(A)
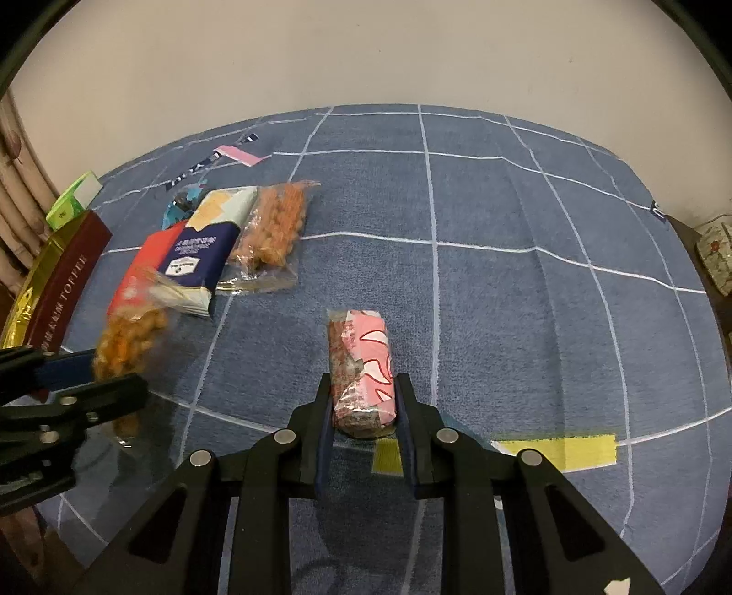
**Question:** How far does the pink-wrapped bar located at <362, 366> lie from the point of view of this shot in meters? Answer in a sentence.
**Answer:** That's 0.106 meters.

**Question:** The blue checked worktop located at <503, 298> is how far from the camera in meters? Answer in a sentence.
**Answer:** I'd estimate 0.150 meters.

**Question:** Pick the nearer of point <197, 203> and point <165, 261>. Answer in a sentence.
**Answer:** It looks like point <165, 261> is nearer.

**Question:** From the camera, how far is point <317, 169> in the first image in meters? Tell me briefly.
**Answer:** Approximately 0.237 meters.

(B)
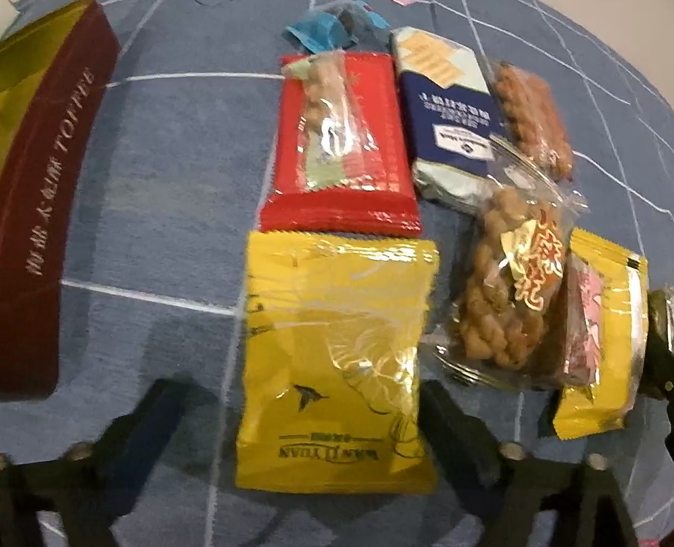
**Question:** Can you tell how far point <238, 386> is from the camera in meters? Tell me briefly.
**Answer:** Somewhere near 0.113 meters.

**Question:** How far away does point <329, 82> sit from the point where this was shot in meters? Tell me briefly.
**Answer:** Somewhere near 0.118 meters.

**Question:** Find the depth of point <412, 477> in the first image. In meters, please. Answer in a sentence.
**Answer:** The camera is 0.067 meters from point <412, 477> in the first image.

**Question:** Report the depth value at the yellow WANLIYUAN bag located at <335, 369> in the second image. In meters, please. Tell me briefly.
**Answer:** Maybe 0.099 meters.

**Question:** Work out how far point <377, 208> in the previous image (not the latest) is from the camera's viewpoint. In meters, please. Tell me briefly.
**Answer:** 0.198 meters.

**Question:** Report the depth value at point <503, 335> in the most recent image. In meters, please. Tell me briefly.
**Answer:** 0.111 meters or so.

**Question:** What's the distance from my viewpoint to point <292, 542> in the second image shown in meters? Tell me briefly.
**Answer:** 0.097 meters from the camera.

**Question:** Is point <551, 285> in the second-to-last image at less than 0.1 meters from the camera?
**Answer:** no

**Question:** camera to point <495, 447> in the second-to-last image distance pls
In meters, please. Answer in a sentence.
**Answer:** The camera is 0.109 meters from point <495, 447> in the second-to-last image.

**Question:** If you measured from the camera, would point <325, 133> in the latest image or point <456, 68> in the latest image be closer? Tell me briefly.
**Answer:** Should be point <325, 133> in the latest image.

